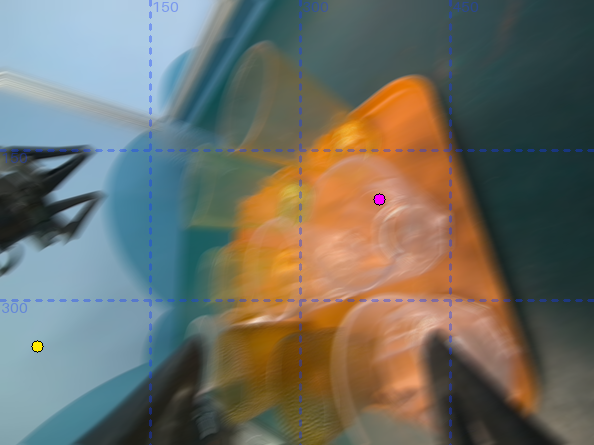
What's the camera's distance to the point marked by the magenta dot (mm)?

In this image, the depth of the point marked by the magenta dot is roughly 220 mm.

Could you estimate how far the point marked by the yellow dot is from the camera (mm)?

The point marked by the yellow dot appears at a camera distance of 618 mm.

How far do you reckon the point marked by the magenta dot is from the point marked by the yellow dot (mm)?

The 3D distance between the point marked by the magenta dot and the point marked by the yellow dot comes to 822 mm.

